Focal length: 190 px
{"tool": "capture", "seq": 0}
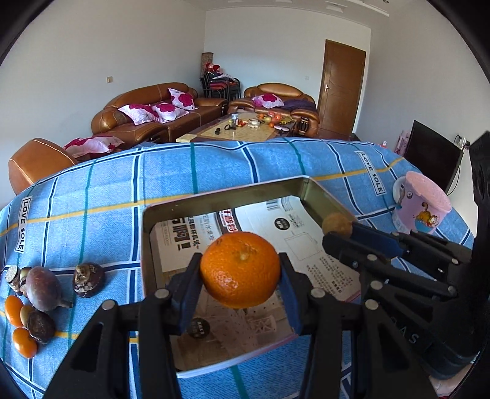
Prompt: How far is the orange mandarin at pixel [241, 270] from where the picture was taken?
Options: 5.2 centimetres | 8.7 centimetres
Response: 8.7 centimetres

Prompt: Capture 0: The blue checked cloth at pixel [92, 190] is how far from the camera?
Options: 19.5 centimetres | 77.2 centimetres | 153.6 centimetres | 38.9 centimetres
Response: 19.5 centimetres

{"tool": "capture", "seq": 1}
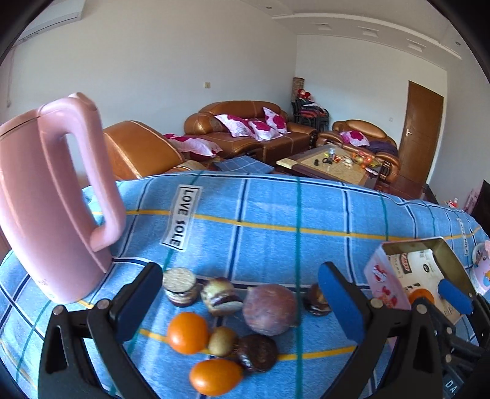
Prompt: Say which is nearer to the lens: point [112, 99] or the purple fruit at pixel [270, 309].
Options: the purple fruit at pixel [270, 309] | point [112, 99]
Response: the purple fruit at pixel [270, 309]

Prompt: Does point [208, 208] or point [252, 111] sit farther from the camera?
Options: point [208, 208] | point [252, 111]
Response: point [252, 111]

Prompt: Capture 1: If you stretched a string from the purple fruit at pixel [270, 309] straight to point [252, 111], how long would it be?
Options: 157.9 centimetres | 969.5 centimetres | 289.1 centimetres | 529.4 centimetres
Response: 289.1 centimetres

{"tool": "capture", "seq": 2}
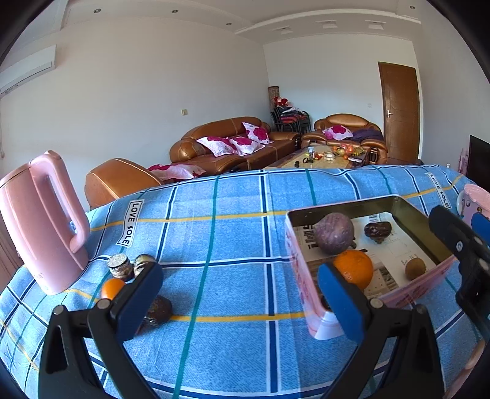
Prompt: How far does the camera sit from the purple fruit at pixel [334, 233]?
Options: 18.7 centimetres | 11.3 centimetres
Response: 18.7 centimetres

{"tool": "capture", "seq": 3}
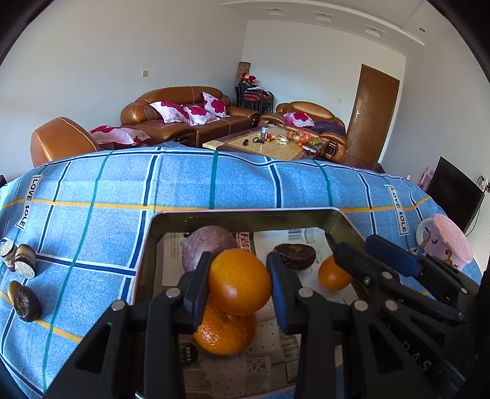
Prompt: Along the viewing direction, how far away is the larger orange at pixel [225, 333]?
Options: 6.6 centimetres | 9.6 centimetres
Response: 9.6 centimetres

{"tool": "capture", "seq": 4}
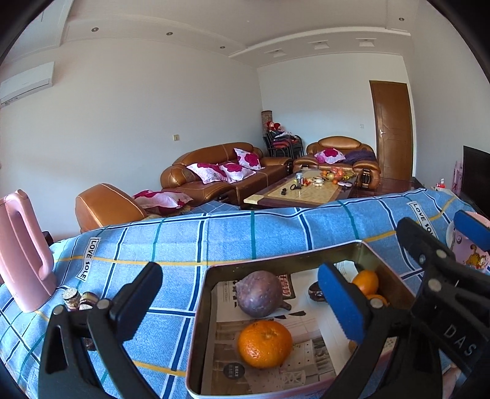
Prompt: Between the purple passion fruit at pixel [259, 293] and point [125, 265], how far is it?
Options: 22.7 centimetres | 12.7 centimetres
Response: 22.7 centimetres

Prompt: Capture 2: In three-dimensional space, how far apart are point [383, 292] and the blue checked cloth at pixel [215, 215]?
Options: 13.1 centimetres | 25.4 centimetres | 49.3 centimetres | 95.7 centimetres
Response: 25.4 centimetres

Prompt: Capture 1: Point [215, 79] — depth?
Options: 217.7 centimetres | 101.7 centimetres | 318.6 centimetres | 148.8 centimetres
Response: 217.7 centimetres

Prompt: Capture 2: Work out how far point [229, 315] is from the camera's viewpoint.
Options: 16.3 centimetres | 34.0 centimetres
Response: 16.3 centimetres

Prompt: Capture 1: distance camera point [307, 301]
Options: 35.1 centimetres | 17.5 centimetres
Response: 17.5 centimetres

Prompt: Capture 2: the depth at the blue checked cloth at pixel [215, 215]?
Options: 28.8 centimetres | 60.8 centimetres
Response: 28.8 centimetres

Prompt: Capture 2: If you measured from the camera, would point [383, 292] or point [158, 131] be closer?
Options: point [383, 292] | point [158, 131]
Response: point [383, 292]

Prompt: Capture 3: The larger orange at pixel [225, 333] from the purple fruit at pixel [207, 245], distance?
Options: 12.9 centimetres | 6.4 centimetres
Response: 6.4 centimetres

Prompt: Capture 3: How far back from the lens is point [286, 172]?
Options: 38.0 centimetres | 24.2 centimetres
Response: 24.2 centimetres

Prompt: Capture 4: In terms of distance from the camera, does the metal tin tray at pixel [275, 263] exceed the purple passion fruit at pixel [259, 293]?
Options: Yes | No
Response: Yes

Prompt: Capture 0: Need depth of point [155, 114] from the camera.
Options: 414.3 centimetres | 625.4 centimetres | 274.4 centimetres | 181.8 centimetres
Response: 181.8 centimetres

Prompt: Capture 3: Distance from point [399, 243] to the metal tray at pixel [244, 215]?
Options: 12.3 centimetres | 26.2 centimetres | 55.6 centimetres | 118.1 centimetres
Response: 26.2 centimetres

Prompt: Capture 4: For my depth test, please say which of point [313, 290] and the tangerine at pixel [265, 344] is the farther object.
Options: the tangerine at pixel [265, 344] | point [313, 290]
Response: point [313, 290]

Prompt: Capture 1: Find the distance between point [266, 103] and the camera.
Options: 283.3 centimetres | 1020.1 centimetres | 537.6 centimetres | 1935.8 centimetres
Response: 283.3 centimetres

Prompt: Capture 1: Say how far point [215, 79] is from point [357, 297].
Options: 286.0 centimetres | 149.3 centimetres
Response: 286.0 centimetres

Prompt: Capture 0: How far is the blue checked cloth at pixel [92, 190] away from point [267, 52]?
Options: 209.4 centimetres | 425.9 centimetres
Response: 425.9 centimetres

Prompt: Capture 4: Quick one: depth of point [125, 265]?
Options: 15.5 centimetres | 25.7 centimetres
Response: 25.7 centimetres

